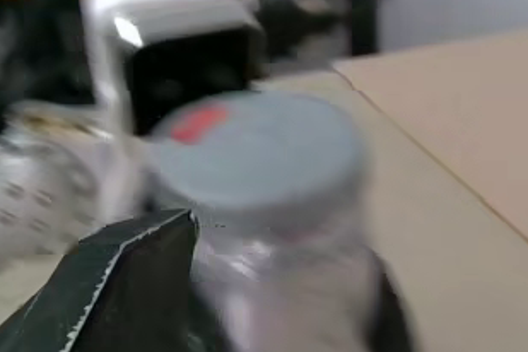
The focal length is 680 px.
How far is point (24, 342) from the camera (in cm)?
6.3
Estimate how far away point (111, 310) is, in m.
0.070
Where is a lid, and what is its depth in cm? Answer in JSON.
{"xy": [267, 159], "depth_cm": 14.7}
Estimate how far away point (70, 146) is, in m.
0.274
